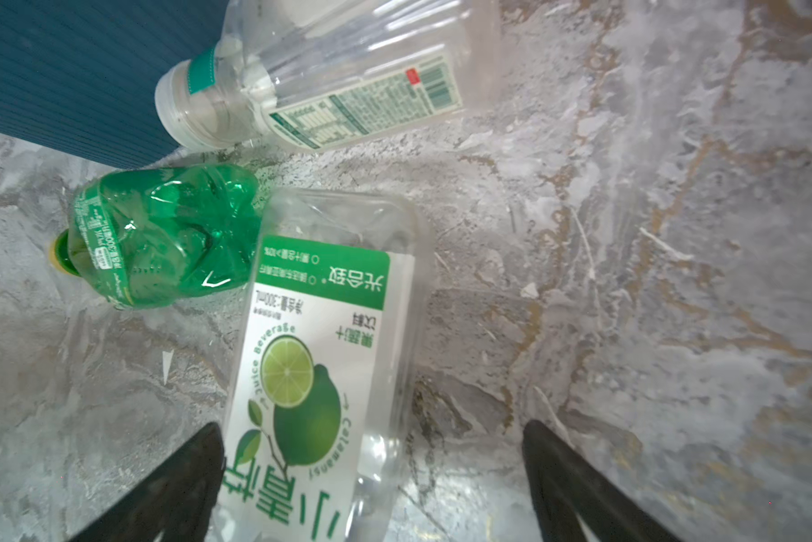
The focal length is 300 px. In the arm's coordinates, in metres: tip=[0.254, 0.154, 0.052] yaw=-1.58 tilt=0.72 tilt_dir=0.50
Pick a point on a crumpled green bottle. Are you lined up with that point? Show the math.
Crumpled green bottle: at (161, 235)
Going straight down, the gripper lands at: (371, 436)
Error right in the picture ≈ -0.092 m
Error up in the picture ≈ 0.067 m
Picture right, in the arm's axes = (cos(yaw), sin(yaw)) = (cos(-1.58), sin(-1.58)) = (-0.009, -1.000)
Picture up, in the arm's axes = (-sin(yaw), cos(yaw)) = (1.000, -0.009)
Move = error right × picture right + error up × picture up = -0.092 × (-0.009, -1.000) + 0.067 × (1.000, -0.009) = (0.068, 0.091) m
New position = tip + move = (0.254, 0.154) + (0.068, 0.091) = (0.322, 0.245) m
Length of the move = √(0.068² + 0.091²) = 0.114 m
Lined up (within 0.02 m)? 0.114 ≥ 0.02, so no
